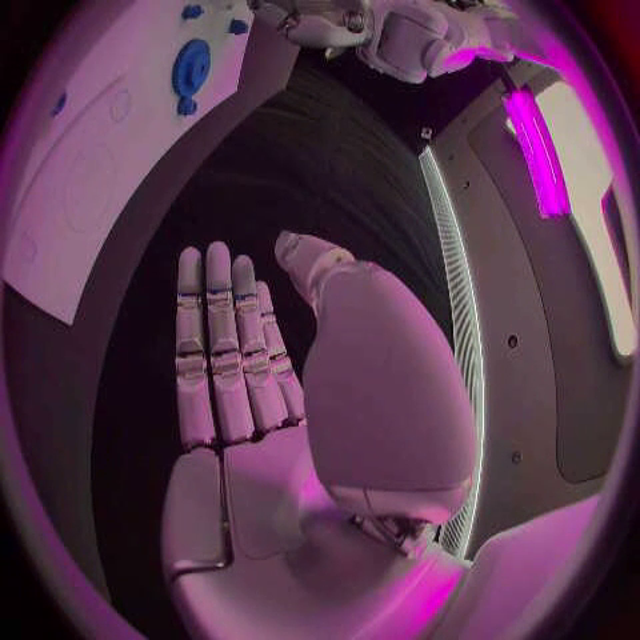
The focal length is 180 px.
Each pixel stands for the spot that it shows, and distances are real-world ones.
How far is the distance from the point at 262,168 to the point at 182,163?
467 millimetres

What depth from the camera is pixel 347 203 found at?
763mm

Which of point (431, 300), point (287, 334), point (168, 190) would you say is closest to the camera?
point (168, 190)

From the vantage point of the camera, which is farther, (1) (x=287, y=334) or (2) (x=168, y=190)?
(1) (x=287, y=334)

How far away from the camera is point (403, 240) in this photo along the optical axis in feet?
3.09

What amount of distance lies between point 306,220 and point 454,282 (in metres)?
1.26

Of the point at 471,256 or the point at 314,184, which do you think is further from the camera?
the point at 471,256

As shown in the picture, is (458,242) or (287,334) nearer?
(287,334)

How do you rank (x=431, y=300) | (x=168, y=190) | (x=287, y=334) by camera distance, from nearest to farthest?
1. (x=168, y=190)
2. (x=287, y=334)
3. (x=431, y=300)

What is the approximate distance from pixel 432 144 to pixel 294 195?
2.47 m

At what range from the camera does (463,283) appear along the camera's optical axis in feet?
3.66

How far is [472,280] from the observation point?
1.07 meters

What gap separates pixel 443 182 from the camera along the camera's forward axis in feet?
4.83

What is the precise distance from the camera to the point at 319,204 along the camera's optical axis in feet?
2.21

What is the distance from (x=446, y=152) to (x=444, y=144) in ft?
0.46

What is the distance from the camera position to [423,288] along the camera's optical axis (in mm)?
945

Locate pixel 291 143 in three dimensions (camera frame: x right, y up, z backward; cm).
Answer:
(-11.0, 67.4, -69.7)

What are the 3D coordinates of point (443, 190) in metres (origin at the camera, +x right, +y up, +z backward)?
(1.374, 1.114, -1.443)

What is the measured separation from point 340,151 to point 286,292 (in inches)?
32.65

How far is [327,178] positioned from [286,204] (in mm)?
294

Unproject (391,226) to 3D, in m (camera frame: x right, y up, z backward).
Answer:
(0.432, 0.425, -0.911)

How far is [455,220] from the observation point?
1.29m

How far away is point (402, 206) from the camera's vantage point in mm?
1057
